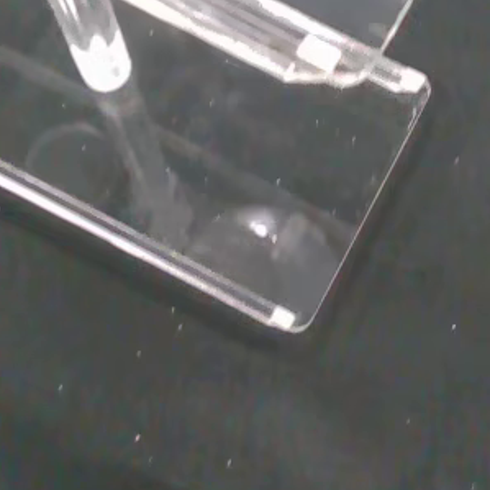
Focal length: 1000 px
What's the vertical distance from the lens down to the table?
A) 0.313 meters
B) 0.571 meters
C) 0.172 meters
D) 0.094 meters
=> A
